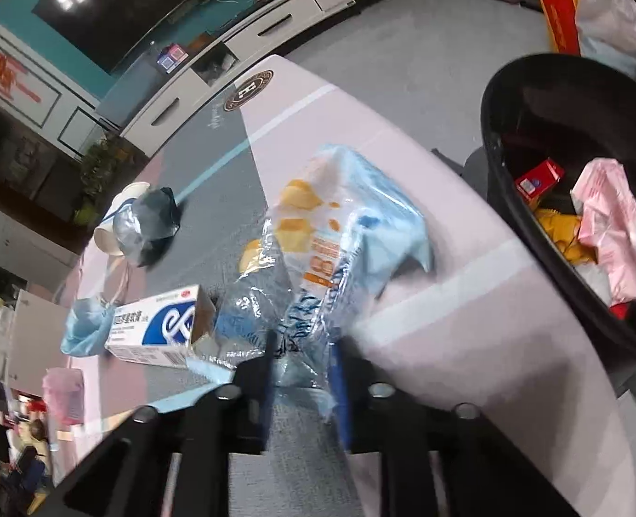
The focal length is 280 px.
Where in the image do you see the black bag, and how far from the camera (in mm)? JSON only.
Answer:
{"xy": [147, 225], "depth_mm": 223}

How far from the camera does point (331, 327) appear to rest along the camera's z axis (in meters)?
0.120

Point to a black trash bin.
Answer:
(540,105)

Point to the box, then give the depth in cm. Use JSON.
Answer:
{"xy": [159, 331], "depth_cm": 16.4}

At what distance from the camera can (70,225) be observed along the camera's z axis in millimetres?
2083

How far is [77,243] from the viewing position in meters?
2.093

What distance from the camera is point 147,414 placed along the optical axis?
2.38 inches

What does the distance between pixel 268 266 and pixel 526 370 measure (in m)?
0.121

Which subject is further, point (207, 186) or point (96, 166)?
point (96, 166)

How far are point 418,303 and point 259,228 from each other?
0.115 metres

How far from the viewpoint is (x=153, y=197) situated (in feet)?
0.758

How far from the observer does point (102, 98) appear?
49.62 inches

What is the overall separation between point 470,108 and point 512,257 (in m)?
0.774

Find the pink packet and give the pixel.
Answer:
(65, 393)

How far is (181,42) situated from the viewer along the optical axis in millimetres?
1239

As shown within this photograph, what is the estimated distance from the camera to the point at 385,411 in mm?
69

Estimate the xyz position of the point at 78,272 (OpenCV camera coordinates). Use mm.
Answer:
(-478, 25, 417)

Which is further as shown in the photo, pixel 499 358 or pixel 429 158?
pixel 429 158

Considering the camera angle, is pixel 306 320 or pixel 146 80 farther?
pixel 146 80

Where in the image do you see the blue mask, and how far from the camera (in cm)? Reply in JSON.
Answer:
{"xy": [85, 326], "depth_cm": 21.2}

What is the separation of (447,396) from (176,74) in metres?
1.780

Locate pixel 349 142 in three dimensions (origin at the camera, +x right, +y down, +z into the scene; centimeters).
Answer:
(2.2, -7.9, 18.0)
